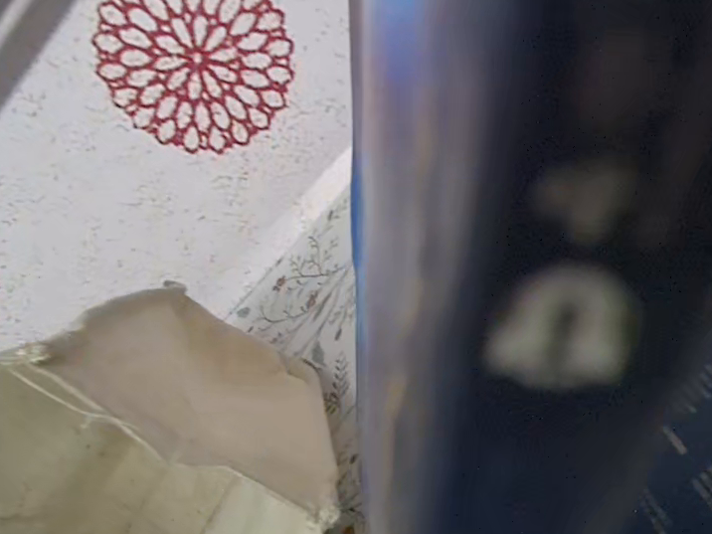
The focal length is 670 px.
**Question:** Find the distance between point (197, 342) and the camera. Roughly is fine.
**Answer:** about 40 centimeters

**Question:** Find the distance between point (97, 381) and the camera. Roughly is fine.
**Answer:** about 31 centimeters

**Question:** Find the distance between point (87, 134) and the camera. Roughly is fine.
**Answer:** about 65 centimeters

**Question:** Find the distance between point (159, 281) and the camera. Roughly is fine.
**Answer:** about 75 centimeters

